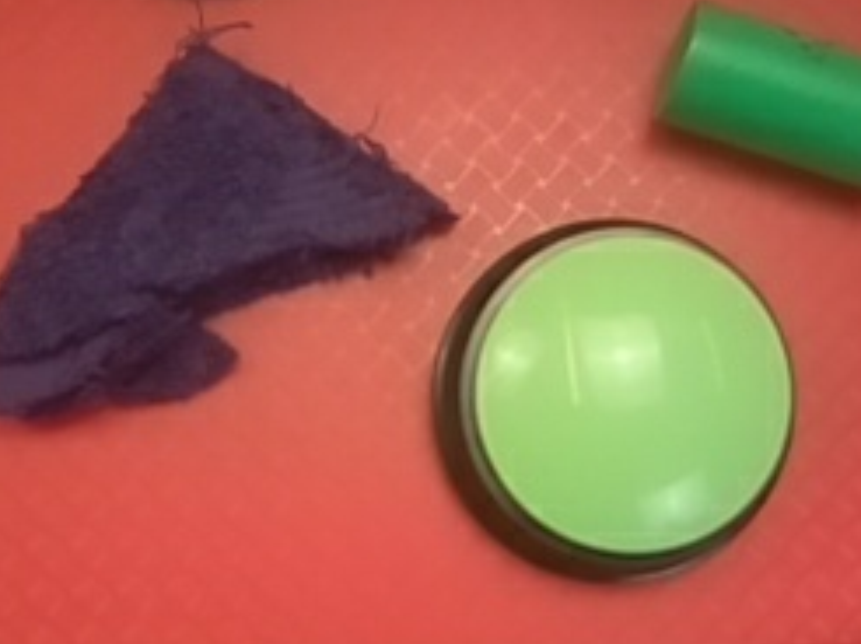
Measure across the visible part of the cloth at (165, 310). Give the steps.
Actual span ≈ 9.5 cm
Edges: (72, 418), (327, 124)
Span in pixels = √((327 − 72)² + (418 − 124)²) = 389 px
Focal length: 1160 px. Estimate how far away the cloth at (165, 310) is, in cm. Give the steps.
Depth = focal length × actual span / span in pixels = 1160 × 9.5 / 389 = 28.3 cm
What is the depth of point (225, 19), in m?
0.290
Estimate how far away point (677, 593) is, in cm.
28.4
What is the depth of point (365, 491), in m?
0.284
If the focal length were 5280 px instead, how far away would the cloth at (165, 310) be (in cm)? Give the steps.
Depth = focal length × actual span / span in pixels = 5280 × 9.5 / 389 = 128.9 cm
